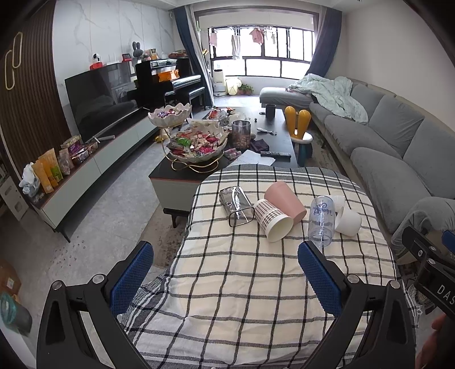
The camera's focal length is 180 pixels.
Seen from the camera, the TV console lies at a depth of 164.6 cm.
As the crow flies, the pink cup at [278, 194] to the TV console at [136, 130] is 178.8 cm.
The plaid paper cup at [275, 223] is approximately 5.8 cm in width.
